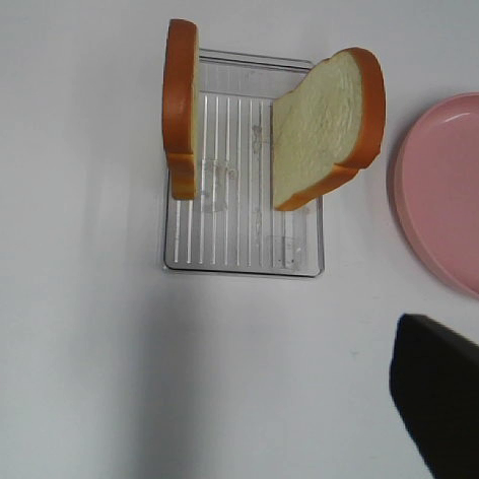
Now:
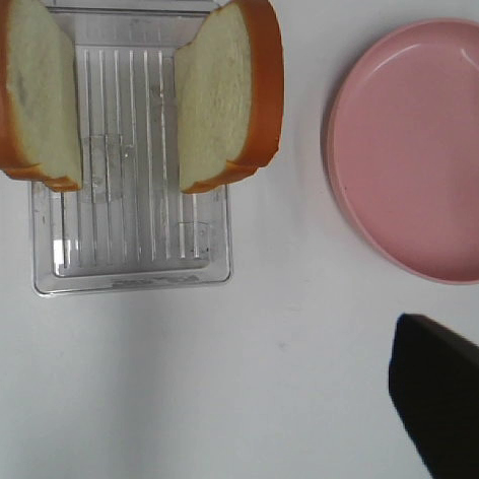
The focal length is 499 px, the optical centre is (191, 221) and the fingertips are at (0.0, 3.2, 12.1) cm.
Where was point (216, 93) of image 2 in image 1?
[323, 117]
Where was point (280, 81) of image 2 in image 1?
[382, 102]
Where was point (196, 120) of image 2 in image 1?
[298, 144]
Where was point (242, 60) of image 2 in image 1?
[352, 87]
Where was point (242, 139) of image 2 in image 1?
[351, 143]
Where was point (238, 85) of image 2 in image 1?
[348, 105]
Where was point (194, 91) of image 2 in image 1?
[297, 123]
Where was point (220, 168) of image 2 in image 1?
[326, 173]
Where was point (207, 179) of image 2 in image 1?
[308, 187]
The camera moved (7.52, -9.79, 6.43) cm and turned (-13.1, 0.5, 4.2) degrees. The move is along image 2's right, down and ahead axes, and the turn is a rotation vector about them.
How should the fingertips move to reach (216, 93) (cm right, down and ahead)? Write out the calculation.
Same point in image 1: (323, 117)
Lens distortion: small
Corrected for the turn = (323, 117) rotated by (13.1, -0.5, -4.2) degrees = (316, -20)
Disparity in y = -20 - 93 = -113 px
Pixels from centre = -20 - 221 = -241 px
Depth = (focal length * move down - pixels from centre * move ahead) / disparity = (499 * (-9.79) - (-241) * 6.43) / (-113) = (-4885.21 - (-1549.63)) / (-113) = -3335.58 / (-113) = 29.5 cm
Right of the camera = (x - centre x) * depth / focal length = (216 - 191) * 29.5 / 499 = 1.5 cm
Down from the camera = (y - centre y) * depth / focal length = (93 - 221) * 29.5 / 499 = -7.6 cm
Offset = (right, down, depth) - fingertips = (1.5, -7.6, 29.5) - (0.0, 3.2, 12.1) = (1.5, -10.8, 17.4) cm
If I closed now, would that point be between the fingertips? no
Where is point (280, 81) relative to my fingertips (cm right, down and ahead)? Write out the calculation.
Same point in image 1: (382, 102)
Lens distortion: small
Corrected for the turn = (382, 102) rotated by (13.1, -0.5, -4.2) degrees = (380, -43)
Disparity in y = -43 - 81 = -124 px
Pixels from centre = -43 - 221 = -264 px
Depth = (focal length * move down - pixels from centre * move ahead) / disparity = (499 * (-9.79) - (-264) * 6.43) / (-124) = (-4885.21 - (-1697.52)) / (-124) = -3187.69 / (-124) = 25.7 cm
Right of the camera = (x - centre x) * depth / focal length = (280 - 191) * 25.7 / 499 = 4.6 cm
Down from the camera = (y - centre y) * depth / focal length = (81 - 221) * 25.7 / 499 = -7.2 cm
Offset = (right, down, depth) - fingertips = (4.6, -7.2, 25.7) - (0.0, 3.2, 12.1) = (4.6, -10.4, 13.6) cm
If I closed now, would that point be between the fingertips? no
